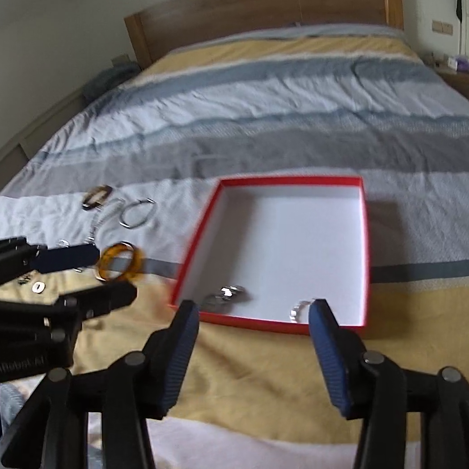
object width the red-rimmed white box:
217 mm
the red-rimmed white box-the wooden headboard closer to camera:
The red-rimmed white box
